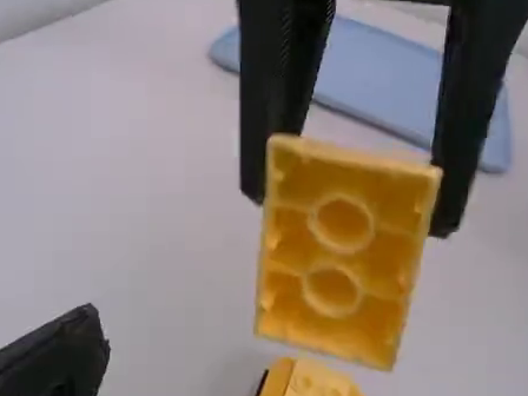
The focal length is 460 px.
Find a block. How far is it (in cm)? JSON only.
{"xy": [347, 212], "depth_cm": 8.6}
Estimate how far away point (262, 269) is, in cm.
9.3
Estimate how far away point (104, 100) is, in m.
0.44
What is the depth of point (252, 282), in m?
0.32
